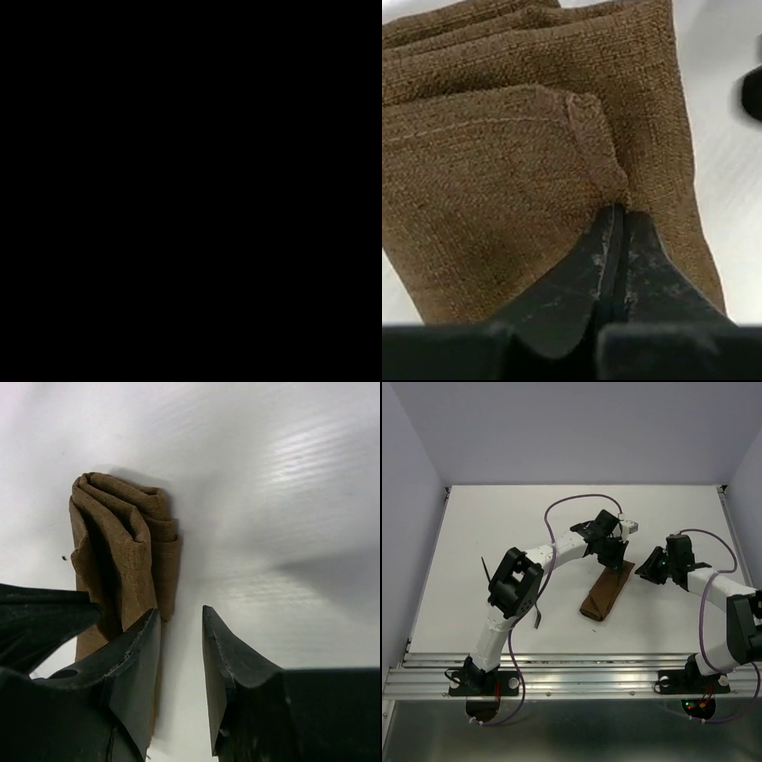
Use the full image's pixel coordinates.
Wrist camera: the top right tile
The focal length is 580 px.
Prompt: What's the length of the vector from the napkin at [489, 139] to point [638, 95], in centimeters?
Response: Around 4.1 cm, point to point.

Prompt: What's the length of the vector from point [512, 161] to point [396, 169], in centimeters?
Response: Around 3.0 cm, point to point.

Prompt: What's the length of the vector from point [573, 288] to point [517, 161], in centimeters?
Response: Around 6.8 cm, point to point.

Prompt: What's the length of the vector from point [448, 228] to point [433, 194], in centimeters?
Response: Around 1.1 cm, point to point.

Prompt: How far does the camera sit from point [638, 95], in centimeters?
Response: About 15.5 cm.

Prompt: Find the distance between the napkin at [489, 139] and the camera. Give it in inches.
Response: That's 6.0 in.

